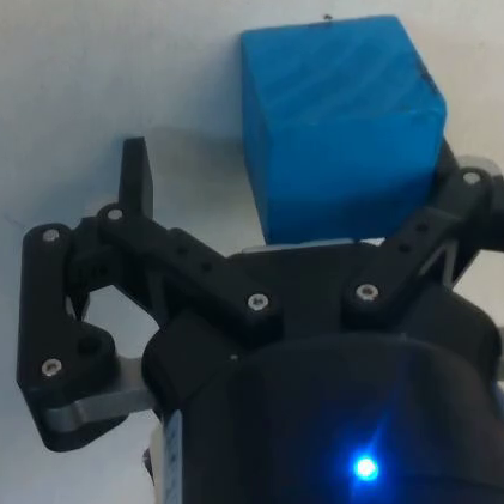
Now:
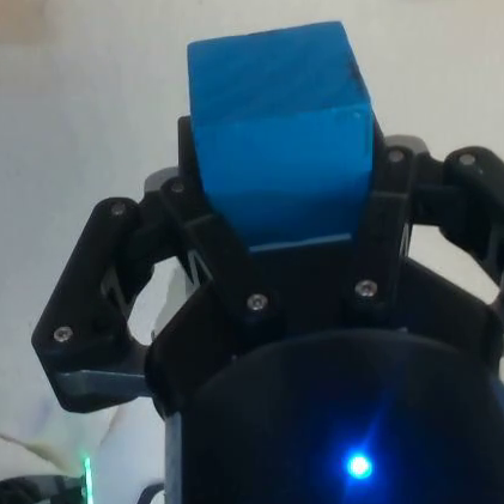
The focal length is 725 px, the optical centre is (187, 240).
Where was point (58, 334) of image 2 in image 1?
moved
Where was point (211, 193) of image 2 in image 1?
moved
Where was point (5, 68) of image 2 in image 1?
out of view
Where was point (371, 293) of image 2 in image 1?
moved
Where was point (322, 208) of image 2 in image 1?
moved
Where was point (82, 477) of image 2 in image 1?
out of view
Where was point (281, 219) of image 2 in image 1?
moved
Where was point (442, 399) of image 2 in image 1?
on the gripper
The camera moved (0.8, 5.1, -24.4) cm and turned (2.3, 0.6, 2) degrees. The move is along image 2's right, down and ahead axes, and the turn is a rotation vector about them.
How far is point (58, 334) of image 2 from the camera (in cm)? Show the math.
In image 1: it moved, so can't triangulate
Estimated depth: about 15.1 cm
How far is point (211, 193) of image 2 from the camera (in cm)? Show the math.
In image 1: it moved, so can't triangulate
Estimated depth: about 17.3 cm
